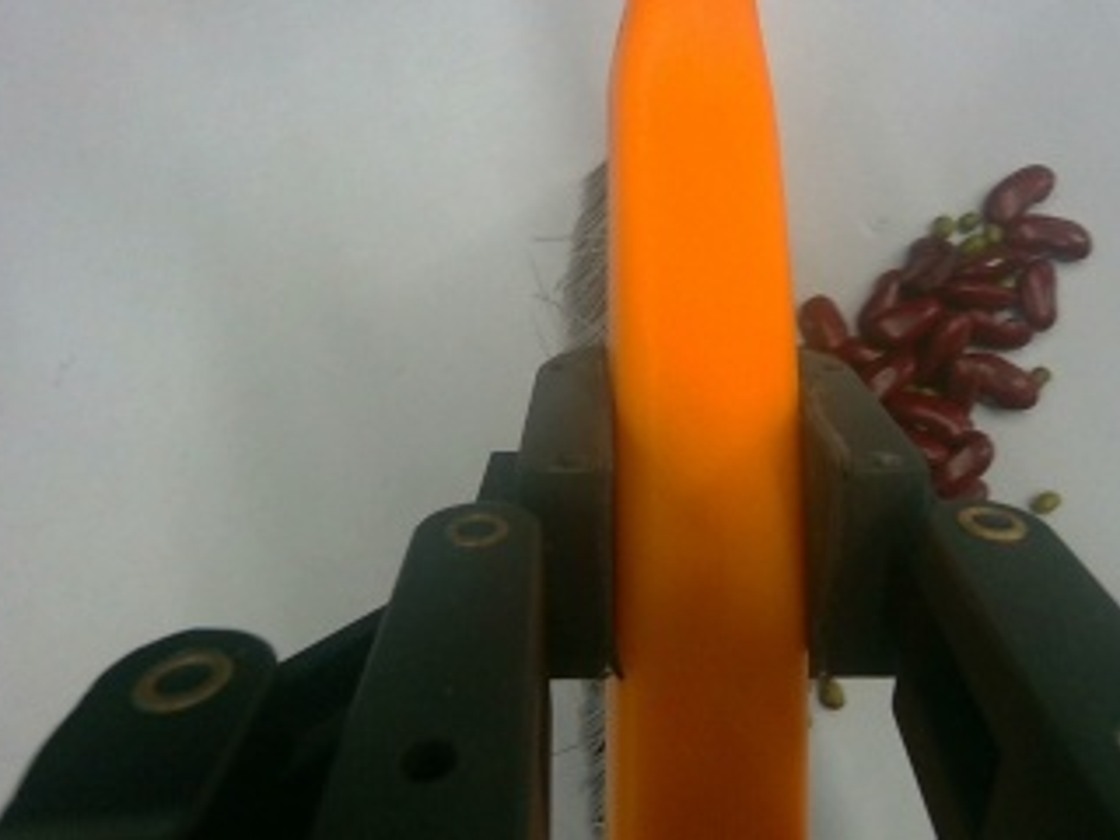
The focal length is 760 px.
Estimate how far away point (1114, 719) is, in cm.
5.0
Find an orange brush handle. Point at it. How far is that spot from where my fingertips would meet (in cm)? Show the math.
Where the fingertips would meet: pixel (691, 478), depth ≈ 11.2 cm
Orange brush handle: pixel (708, 715), depth ≈ 7.7 cm
Ahead = object depth − fingertip depth = 7.7 − 11.2 = -3.5 cm
Right of the fingertips ≈ -0.1 cm
Down from the fingertips ≈ 2.2 cm
Distance = √(ahead² + right² + down²) = √((-3.5)² + (-0.1)² + 2.2²) = 4.1 cm
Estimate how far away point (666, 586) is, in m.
0.081
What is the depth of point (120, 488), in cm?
16.0
